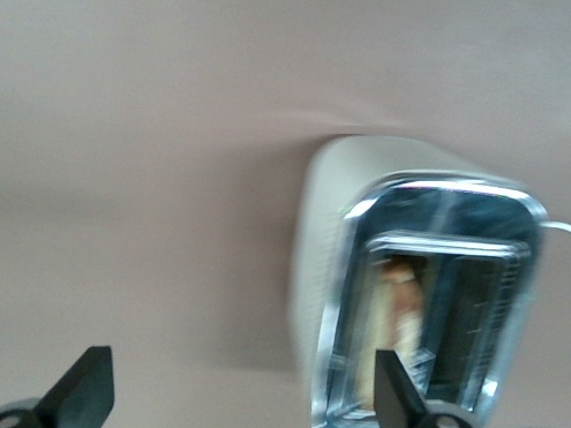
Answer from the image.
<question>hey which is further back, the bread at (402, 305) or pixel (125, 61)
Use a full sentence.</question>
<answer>From the camera's viewpoint, the farther of the bread at (402, 305) and pixel (125, 61) is pixel (125, 61).</answer>
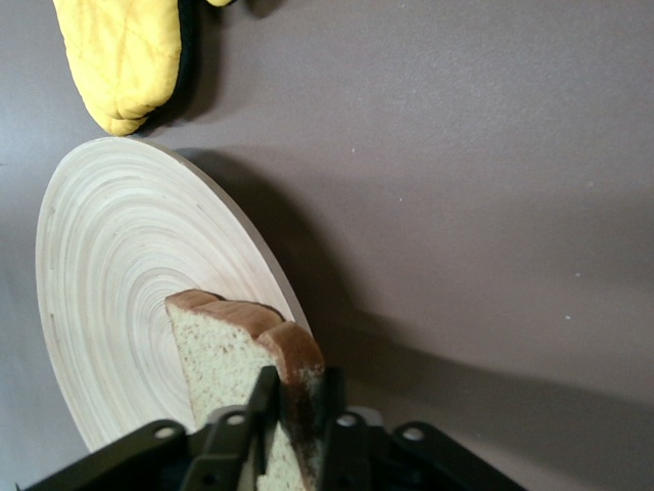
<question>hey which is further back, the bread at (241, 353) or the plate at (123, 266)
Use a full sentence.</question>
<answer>From the camera's viewpoint, the farther of the bread at (241, 353) and the plate at (123, 266) is the plate.</answer>
